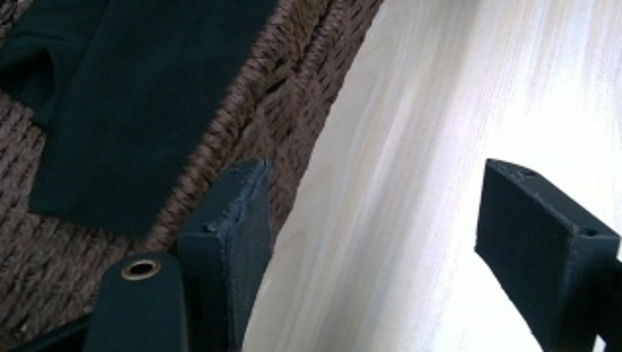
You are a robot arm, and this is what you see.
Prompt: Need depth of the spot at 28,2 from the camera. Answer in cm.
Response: ~33.1 cm

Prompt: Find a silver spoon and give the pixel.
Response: No silver spoon in this image

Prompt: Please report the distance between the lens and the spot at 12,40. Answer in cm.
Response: ~28.6 cm

